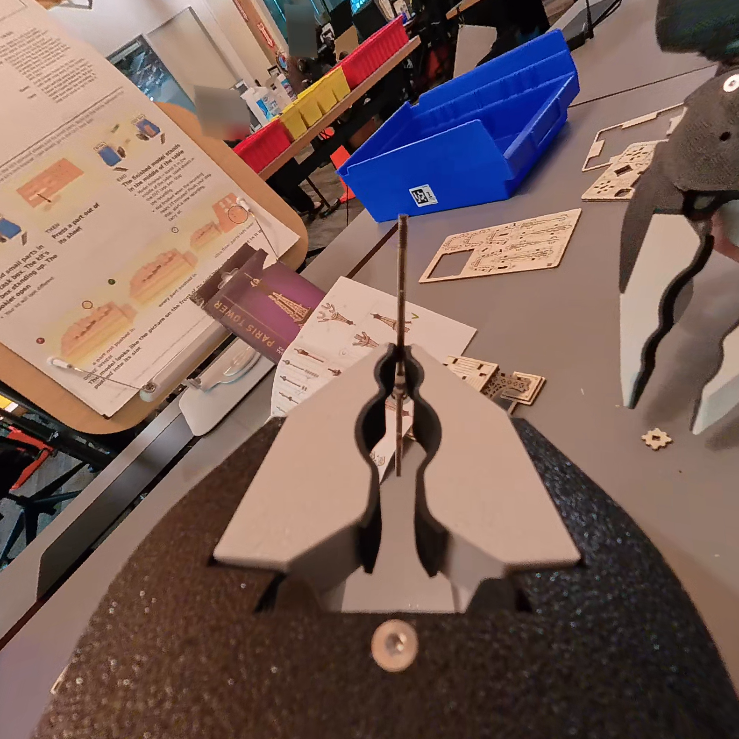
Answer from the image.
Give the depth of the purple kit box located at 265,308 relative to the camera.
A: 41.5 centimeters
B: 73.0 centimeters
A
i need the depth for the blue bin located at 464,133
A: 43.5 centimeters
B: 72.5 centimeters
A
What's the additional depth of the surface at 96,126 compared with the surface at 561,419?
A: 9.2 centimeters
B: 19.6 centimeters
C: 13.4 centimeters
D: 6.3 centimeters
B
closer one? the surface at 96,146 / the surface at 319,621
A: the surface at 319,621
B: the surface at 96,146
A
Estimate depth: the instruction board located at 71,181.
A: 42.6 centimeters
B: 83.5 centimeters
A
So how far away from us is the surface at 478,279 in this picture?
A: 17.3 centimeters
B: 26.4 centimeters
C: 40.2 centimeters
C
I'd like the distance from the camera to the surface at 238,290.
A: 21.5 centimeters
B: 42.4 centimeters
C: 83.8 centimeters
B
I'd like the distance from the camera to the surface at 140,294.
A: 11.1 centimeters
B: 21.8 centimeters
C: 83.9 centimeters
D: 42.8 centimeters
D
